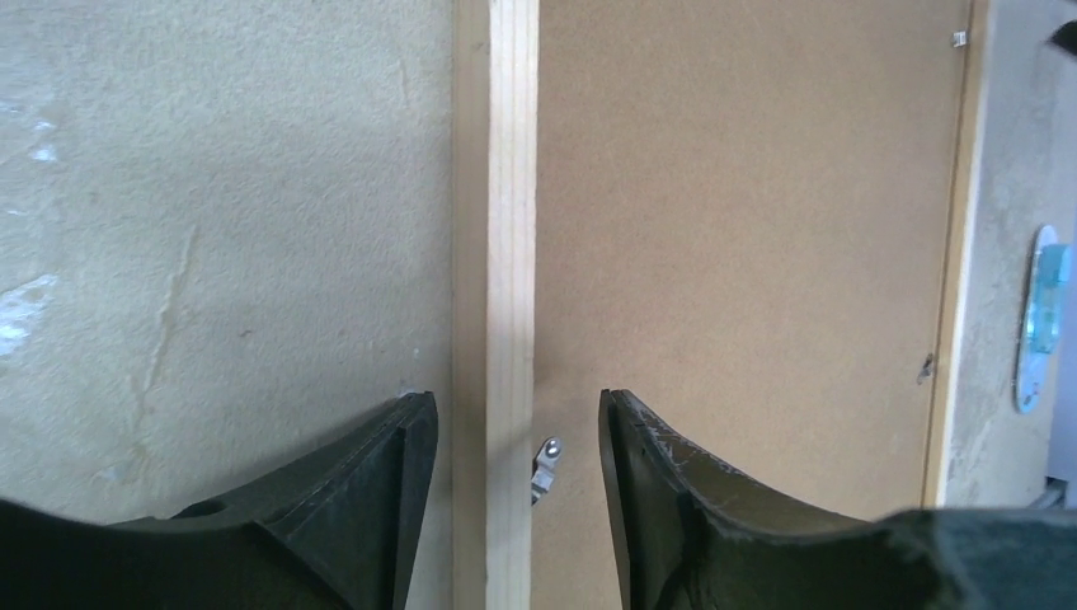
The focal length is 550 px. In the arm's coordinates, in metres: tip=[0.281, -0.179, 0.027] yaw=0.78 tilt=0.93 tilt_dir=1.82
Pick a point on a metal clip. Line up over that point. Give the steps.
Metal clip: pixel (544, 464)
Where the gripper would land: (510, 399)
Error right in the picture ≈ 0.020 m
Error up in the picture ≈ -0.027 m
Picture right, in the arm's axes = (cos(yaw), sin(yaw)) = (cos(0.78), sin(0.78)) = (0.711, 0.703)
Picture up, in the arm's axes = (-sin(yaw), cos(yaw)) = (-0.703, 0.711)
Move = error right × picture right + error up × picture up = 0.020 × (0.711, 0.703) + (-0.027) × (-0.703, 0.711) = (0.033, -0.005) m
New position = tip + move = (0.281, -0.179) + (0.033, -0.005) = (0.314, -0.184) m
Length of the move = √(0.033² + (-0.005)²) = 0.033 m
Lined up before moving (within 0.02 m)? 0.033 ≥ 0.02, so no
